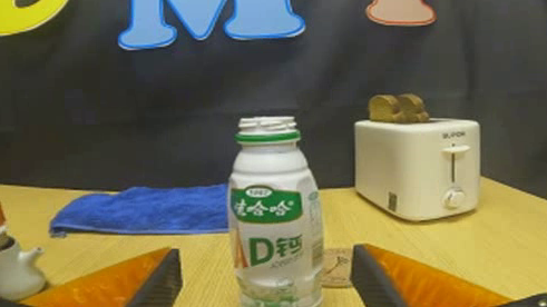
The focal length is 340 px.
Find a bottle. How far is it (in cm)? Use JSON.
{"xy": [274, 202], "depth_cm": 19.5}
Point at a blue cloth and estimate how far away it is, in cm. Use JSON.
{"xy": [140, 211], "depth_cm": 46.4}
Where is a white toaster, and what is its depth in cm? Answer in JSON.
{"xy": [418, 158], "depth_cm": 39.0}
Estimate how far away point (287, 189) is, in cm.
19.4
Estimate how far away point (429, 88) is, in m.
0.600
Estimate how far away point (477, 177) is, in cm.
38.8
